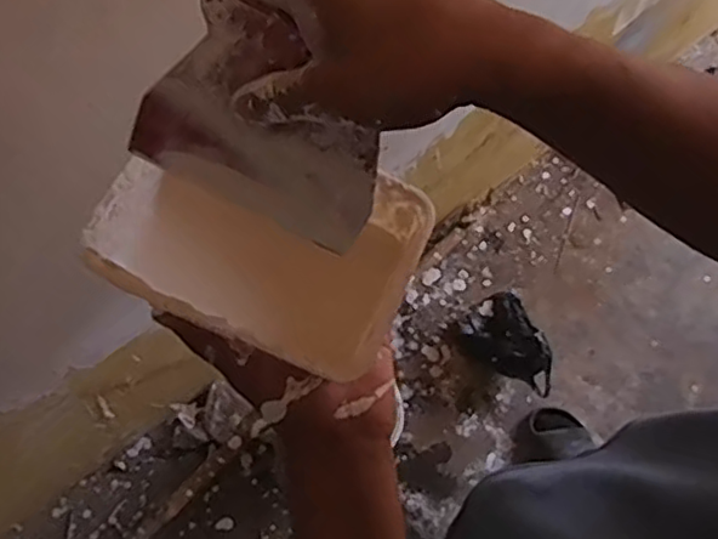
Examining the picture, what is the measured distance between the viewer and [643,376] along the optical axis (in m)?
1.410

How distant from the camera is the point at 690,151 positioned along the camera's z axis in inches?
12.45

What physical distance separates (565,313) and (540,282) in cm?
7.9

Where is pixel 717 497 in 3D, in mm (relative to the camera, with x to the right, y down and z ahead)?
(170, 107, 343)

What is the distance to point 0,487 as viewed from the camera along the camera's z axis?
1.310 metres

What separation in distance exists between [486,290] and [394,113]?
1.178 m

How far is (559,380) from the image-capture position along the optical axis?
138.5 cm

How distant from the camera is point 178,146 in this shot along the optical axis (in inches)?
14.68

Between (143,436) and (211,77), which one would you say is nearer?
(211,77)

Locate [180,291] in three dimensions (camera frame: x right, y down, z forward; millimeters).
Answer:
(-108, 13, 447)

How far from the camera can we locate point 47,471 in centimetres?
133.8

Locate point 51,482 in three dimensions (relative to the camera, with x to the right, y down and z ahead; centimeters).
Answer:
(-55.3, 38.2, 134.7)

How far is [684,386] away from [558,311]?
0.917 feet

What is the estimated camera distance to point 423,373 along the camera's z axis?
1.414 meters

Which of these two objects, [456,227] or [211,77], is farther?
[456,227]

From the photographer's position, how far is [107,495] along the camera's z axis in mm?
1358

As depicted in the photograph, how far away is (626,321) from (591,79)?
3.981 feet

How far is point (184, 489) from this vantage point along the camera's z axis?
1309 mm

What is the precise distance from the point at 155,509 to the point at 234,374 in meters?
1.052

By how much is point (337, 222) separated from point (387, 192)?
0.167ft
